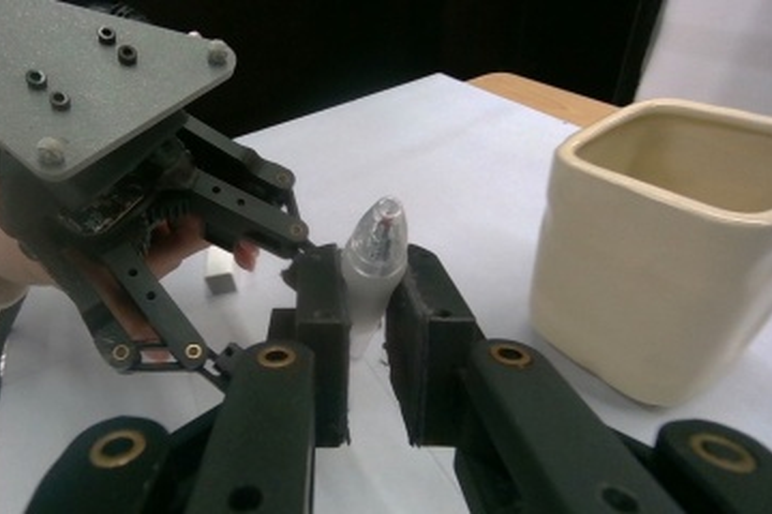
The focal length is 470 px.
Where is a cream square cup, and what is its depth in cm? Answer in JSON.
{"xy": [652, 298], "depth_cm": 17.5}
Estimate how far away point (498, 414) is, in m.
0.06
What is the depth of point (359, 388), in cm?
24.4
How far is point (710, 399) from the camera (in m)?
0.21
